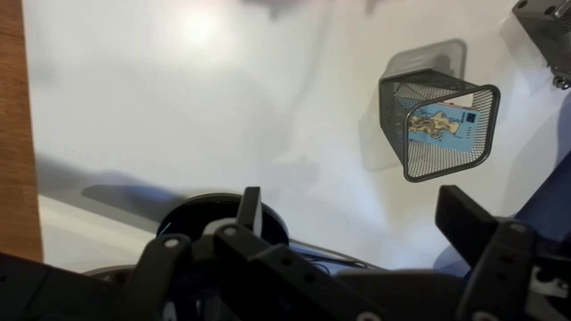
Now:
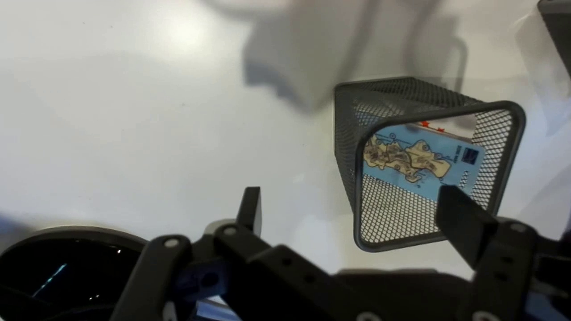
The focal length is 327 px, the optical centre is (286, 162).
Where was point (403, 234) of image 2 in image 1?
[433, 170]
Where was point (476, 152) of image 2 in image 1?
[474, 115]
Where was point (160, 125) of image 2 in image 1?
[266, 119]
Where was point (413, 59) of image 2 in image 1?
[429, 56]
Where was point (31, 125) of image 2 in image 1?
[188, 128]
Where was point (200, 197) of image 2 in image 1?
[291, 165]
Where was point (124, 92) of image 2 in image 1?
[245, 102]
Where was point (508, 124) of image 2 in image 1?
[490, 97]
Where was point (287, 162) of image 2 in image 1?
[348, 136]
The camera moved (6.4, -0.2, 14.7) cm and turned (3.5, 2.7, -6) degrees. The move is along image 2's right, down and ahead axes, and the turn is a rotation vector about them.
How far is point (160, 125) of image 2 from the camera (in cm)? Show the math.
Match in image 1: (266, 119)
Lens distortion: small
Corrected for the turn = (266, 119) rotated by (-3.5, -2.7, 6) degrees = (254, 136)
Parallax in x = 254 − 160 = 94 px
Pixels from centre = 254 − 286 = -32 px
Depth = (focal length × move right − pixels from centre × move ahead) / parallax = (327 × 6.4 − (-32) × 14.7) / 94 = (2092.8 − (-470.4)) / 94 = 2563.2 / 94 = 27.3 cm
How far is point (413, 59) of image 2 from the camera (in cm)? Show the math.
Match in image 1: (429, 56)
Lens distortion: small
Corrected for the turn = (429, 56) rotated by (-3.5, -2.7, 6) degrees = (418, 94)
Parallax in y = 94 − 59 = 35 px
Pixels from centre = 94 − 162 = -68 px
Depth = (focal length × move down − pixels from centre × move ahead) / parallax = (327 × (-0.2) − (-68) × 14.7) / 35 = (-65.4 − (-999.6)) / 35 = 934.2 / 35 = 26.7 cm
